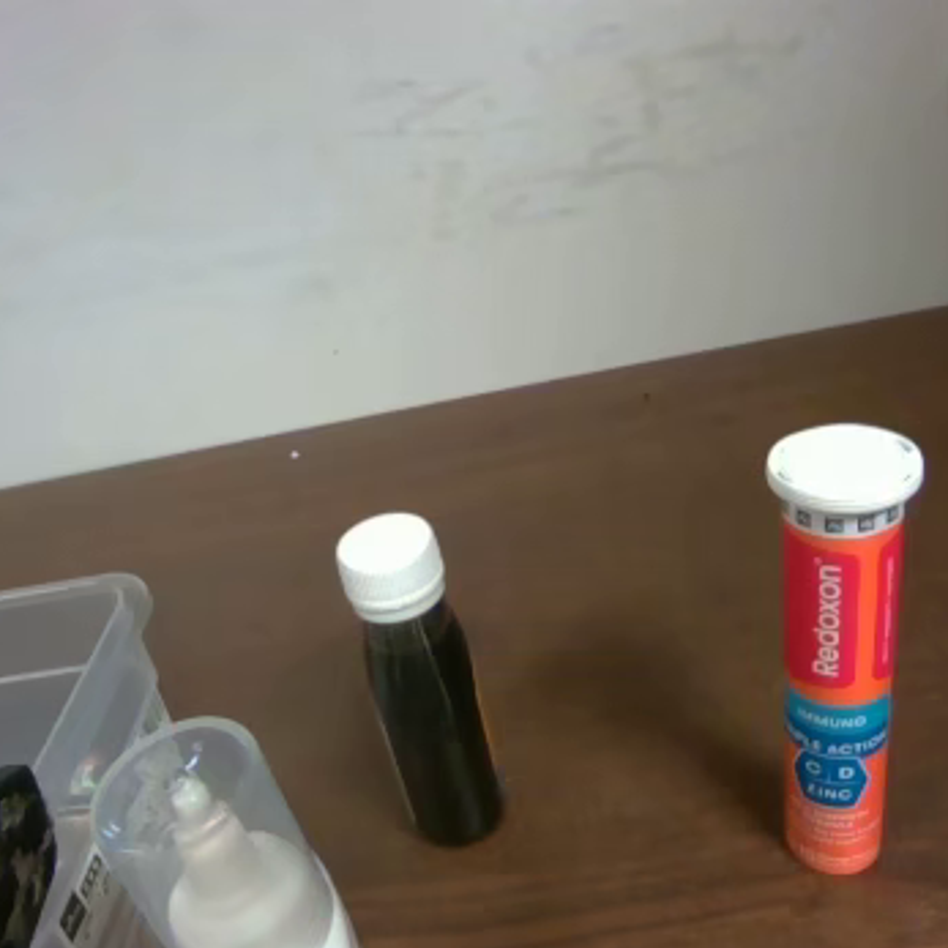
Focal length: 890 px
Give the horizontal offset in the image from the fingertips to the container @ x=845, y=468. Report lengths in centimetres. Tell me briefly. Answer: 8.4 centimetres right, more or less.
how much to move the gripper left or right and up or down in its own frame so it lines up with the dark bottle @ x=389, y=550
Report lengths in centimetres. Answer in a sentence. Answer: You'd move 2.6 centimetres left and 5.1 centimetres down.
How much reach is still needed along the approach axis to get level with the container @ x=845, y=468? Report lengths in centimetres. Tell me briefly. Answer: Around 11.6 centimetres to go.
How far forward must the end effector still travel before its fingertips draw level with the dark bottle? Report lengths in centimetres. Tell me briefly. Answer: About 15.4 centimetres, forward only.
